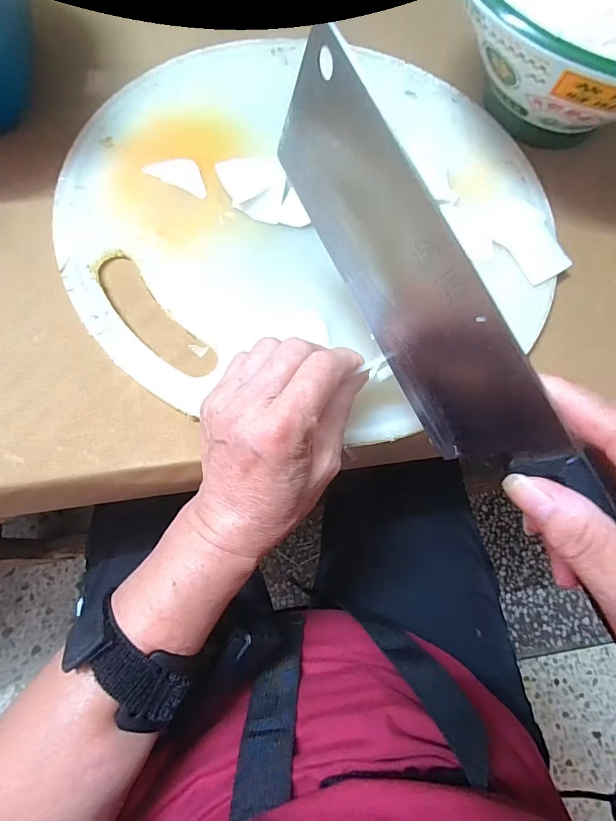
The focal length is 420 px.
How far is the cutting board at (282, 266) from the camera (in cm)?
29.8
